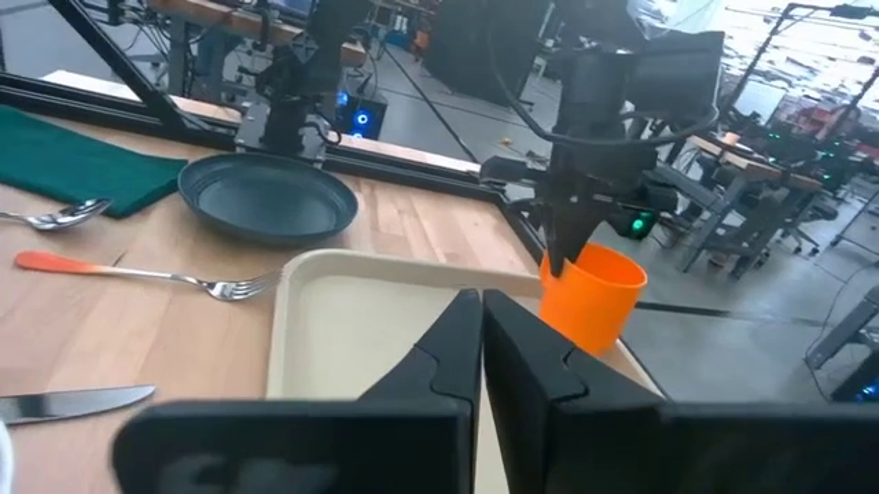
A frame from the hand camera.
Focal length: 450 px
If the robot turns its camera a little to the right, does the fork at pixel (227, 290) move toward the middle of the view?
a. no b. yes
a
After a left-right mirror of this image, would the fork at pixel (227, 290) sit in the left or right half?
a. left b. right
b
